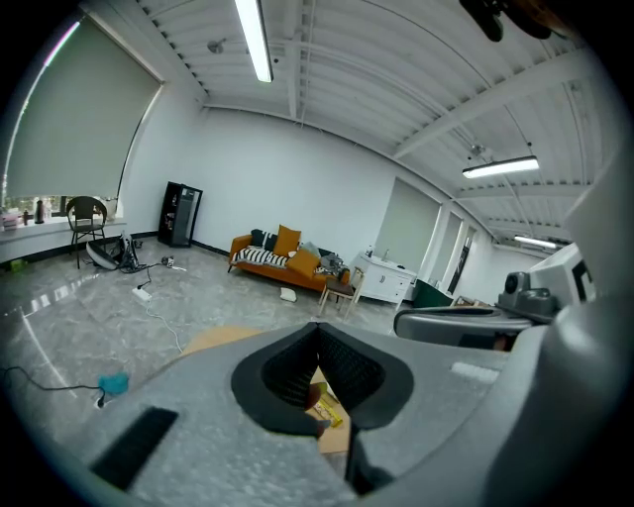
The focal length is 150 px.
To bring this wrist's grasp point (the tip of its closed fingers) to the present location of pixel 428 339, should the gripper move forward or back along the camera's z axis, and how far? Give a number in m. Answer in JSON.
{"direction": "back", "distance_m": 0.027}

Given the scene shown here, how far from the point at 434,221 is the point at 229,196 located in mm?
4316

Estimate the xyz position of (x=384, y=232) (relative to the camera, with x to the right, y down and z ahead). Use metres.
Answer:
(1.331, -0.321, 2.786)

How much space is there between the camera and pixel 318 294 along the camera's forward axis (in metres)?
2.270

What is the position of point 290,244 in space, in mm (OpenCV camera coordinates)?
(-417, -71, 2357)

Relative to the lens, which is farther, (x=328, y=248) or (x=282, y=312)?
(x=328, y=248)

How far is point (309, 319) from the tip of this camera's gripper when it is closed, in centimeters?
164.5

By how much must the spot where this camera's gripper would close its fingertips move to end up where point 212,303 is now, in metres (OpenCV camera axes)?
(-1.023, 0.483, 1.129)

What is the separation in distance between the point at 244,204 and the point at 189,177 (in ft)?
4.031

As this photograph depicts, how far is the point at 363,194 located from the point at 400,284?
1755mm

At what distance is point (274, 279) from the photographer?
2275mm

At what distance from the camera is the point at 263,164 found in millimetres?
2262

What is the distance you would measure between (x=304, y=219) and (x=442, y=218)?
125.98 inches

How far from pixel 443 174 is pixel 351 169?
196.8cm

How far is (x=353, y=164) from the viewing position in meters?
2.451

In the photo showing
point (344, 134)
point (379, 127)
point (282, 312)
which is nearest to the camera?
point (282, 312)

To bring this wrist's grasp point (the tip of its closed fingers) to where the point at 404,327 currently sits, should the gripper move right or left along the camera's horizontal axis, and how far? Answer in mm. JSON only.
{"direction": "right", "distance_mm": 62}

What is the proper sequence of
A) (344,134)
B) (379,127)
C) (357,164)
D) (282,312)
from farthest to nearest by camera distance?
(357,164) > (344,134) > (379,127) > (282,312)

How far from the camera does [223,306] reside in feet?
4.166

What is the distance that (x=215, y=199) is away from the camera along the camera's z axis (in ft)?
7.357

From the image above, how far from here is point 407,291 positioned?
303.1 centimetres

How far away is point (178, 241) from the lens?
1.979m

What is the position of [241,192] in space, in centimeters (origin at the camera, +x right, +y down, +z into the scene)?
(-127.8, -94.6, 229.1)

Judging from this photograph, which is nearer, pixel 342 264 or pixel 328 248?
pixel 342 264

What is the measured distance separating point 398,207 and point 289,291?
258.5 cm

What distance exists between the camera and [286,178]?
235.9 centimetres
